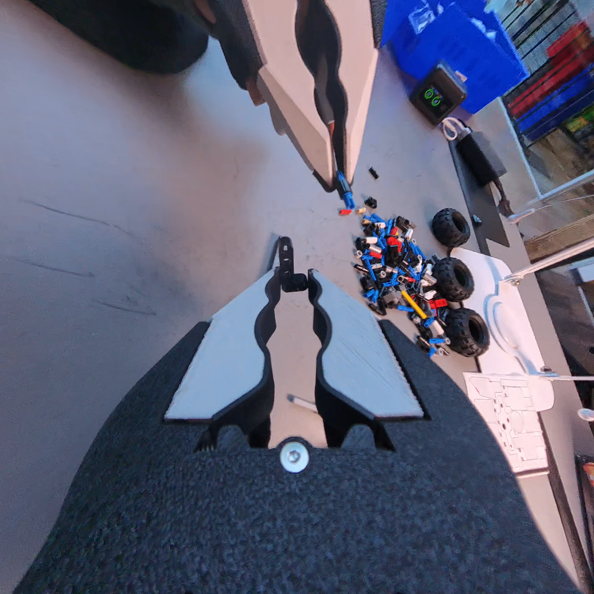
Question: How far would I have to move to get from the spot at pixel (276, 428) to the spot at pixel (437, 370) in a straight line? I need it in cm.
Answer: About 13.2 centimeters.

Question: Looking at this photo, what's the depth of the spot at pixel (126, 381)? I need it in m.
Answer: About 0.143 meters.

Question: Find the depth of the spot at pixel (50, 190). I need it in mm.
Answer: About 154 millimeters.

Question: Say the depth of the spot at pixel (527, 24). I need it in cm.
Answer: About 363.1 centimeters.

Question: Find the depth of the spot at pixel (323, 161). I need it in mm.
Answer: About 134 millimeters.

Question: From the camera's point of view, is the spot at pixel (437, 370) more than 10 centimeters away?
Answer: No.

